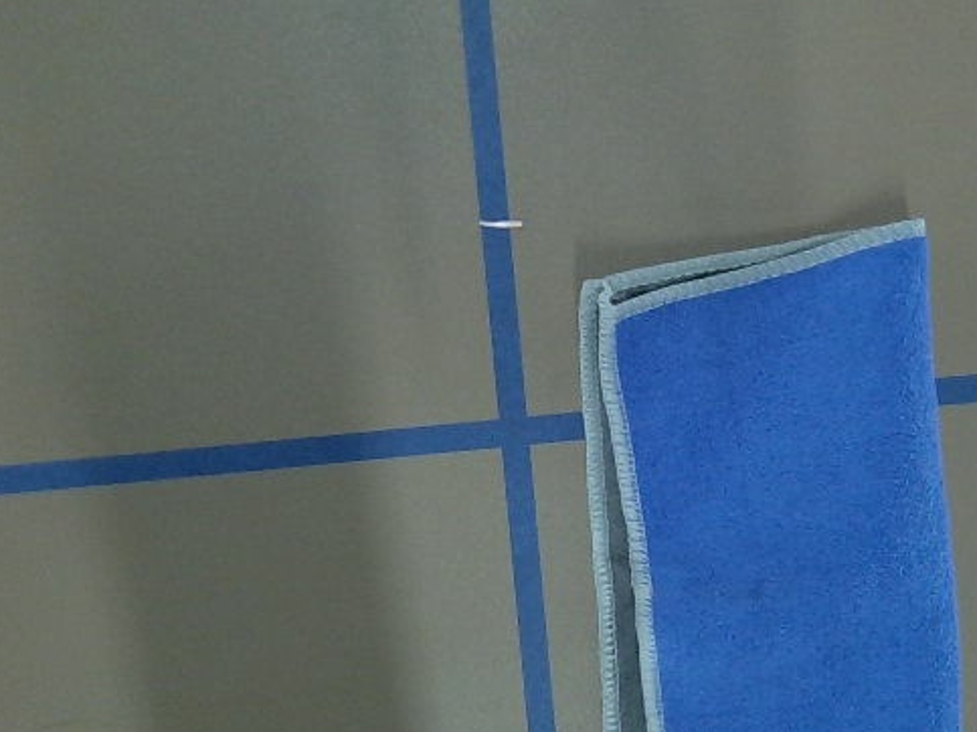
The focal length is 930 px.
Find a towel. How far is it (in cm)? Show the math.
Position in the image: (769, 502)
Edge pixels: (597, 593), (952, 569)
Apparent span = √((952 - 597)² + (593 - 569)²) = 356 px
Physical span ≈ 12.5 cm
Depth = focal length · physical span / apparent span = 930 · 12.5 / 356 = 32.7 cm
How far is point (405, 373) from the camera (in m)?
0.327
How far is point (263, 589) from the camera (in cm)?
33.4
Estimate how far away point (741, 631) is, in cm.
33.3
